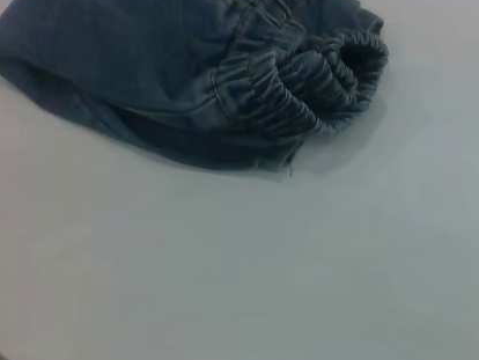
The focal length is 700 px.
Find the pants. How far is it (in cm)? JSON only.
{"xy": [140, 71], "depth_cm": 47.6}
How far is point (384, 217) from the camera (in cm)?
48.6
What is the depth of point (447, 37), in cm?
57.1
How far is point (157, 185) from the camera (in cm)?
49.7
